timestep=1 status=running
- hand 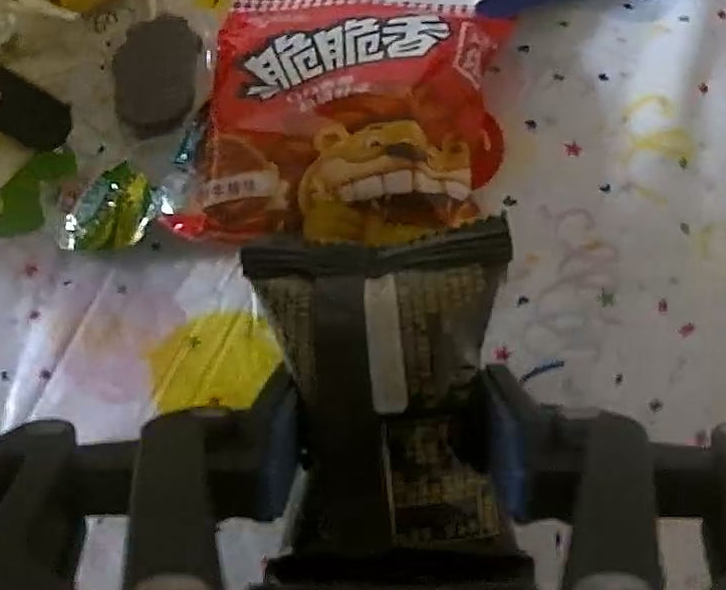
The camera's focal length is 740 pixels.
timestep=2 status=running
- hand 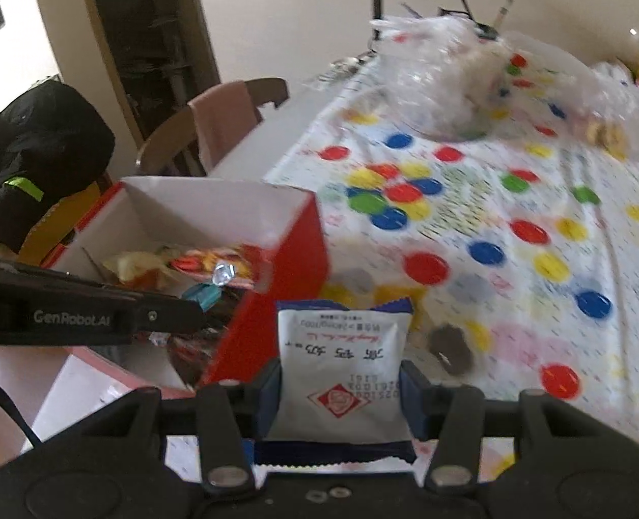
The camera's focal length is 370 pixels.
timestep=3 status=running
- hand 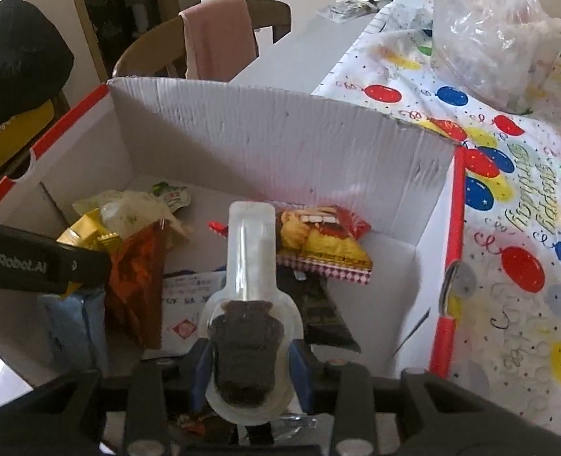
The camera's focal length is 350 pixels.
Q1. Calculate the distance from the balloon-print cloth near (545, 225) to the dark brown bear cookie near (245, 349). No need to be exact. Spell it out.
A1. thirty-four centimetres

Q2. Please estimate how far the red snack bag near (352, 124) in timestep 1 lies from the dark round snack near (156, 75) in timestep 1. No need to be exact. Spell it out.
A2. ten centimetres

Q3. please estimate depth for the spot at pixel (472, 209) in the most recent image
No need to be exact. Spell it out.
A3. thirty centimetres

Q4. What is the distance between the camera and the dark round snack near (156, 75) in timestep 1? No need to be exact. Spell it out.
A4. twenty-six centimetres

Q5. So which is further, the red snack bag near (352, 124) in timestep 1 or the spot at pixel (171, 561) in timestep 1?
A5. the red snack bag near (352, 124) in timestep 1

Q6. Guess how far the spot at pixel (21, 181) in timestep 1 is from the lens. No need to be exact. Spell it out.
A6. twenty-five centimetres

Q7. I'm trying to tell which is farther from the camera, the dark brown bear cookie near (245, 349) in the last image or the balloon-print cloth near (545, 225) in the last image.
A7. the balloon-print cloth

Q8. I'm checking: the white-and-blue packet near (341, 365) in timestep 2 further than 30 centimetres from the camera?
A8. nope

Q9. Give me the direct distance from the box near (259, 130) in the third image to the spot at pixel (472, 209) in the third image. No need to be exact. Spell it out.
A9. twenty-one centimetres

